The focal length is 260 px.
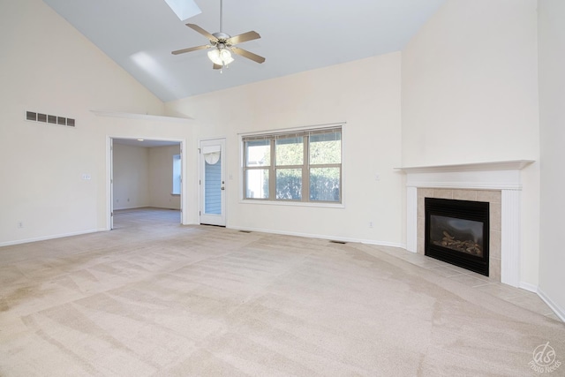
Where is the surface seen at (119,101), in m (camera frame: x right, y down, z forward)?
(-4.03, -2.16, 6.34)

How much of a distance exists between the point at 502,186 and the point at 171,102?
7522 mm

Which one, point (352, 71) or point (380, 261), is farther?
point (352, 71)

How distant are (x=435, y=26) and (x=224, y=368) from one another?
4873 millimetres

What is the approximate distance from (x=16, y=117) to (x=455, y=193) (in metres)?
7.54

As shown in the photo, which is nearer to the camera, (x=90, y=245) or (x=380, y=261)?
(x=380, y=261)

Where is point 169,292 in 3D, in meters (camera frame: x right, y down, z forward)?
(-1.17, 1.08, 2.65)

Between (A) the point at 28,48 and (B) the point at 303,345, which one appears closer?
(B) the point at 303,345

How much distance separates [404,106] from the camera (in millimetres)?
4367

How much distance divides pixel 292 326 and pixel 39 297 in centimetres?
253

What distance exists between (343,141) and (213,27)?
316 cm

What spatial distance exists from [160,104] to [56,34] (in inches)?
98.0

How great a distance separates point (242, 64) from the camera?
5391 mm

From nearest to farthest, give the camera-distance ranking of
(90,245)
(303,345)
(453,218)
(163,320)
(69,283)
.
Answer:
(303,345) → (163,320) → (69,283) → (453,218) → (90,245)

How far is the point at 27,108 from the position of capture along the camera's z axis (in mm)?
4855

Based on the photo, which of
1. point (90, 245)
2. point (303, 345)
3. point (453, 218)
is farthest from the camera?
point (90, 245)

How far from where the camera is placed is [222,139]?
6406 millimetres

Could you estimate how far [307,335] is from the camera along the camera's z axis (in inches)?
75.5

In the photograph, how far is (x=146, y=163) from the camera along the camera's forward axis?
36.3 feet

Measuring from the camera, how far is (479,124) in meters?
3.21

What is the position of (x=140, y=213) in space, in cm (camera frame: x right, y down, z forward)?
(-503, 88, 909)

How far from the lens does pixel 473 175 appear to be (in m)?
3.30

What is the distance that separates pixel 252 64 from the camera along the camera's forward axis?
17.6 ft
